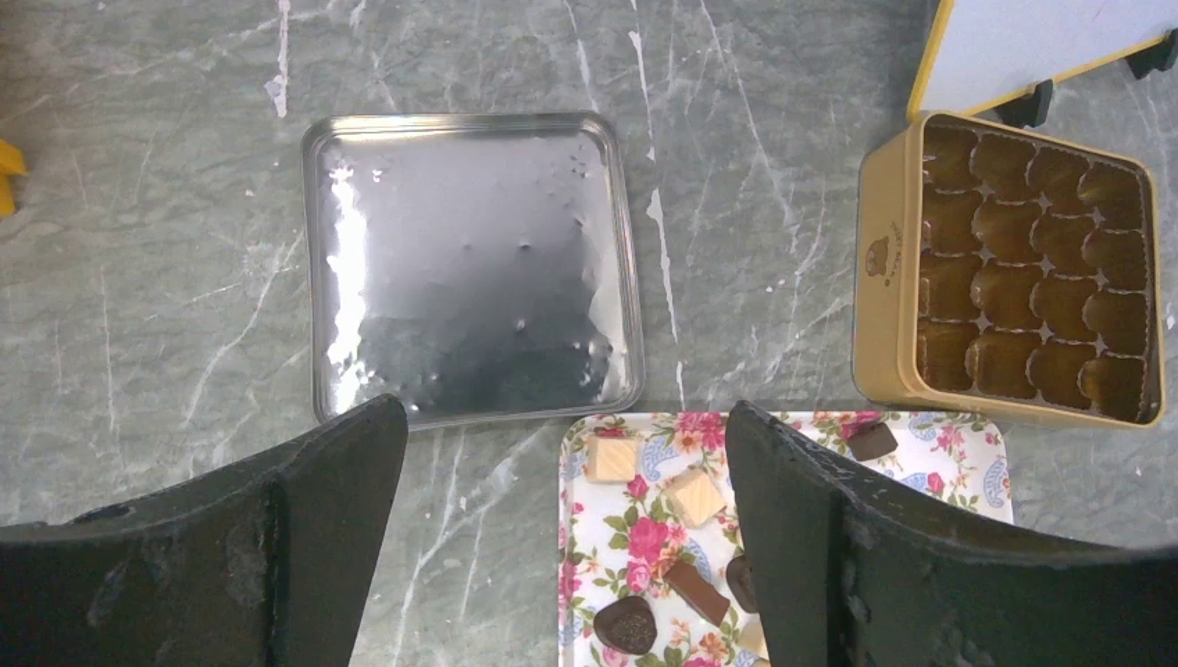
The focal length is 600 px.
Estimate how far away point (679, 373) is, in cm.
37.4
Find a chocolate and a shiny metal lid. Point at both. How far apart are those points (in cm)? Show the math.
Chocolate: at (698, 591), depth ≈ 34.2 cm
Shiny metal lid: at (477, 284), depth ≈ 35.4 cm
Difference in the image plane ≈ 21.8 cm
Depth difference = 35.4 - 34.2 = 1.2 cm
Total distance = √(difference in the image plane² + depth difference²) = √(21.8² + 1.2²) = 21.8 cm
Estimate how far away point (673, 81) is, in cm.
40.5
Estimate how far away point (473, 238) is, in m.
0.358
